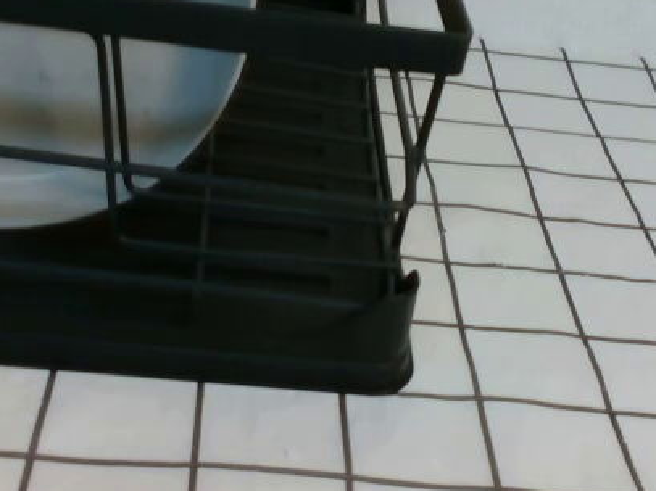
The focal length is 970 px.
Q1. Let me know the depth of the surface at column 318, row 293. Roughly is fine.
A1. about 12 in

Q2. Length of the straight line joining the plate @ column 16, row 84 and the surface at column 170, row 446? Roughly is fine.
A2. about 5 in

Q3. What is the direct line distance between the surface at column 271, row 350 and the surface at column 336, row 404? Roughly is fine.
A3. about 1 in

Q4. Taking the surface at column 170, row 446 as the closer one, how much farther is the surface at column 482, row 240? Roughly is fine.
A4. about 4 in

Q5. Looking at this photo, would you say the surface at column 336, row 404 is nearer to the camera than the surface at column 331, row 153? Write 1 for yes and 0 for no.
A5. 1

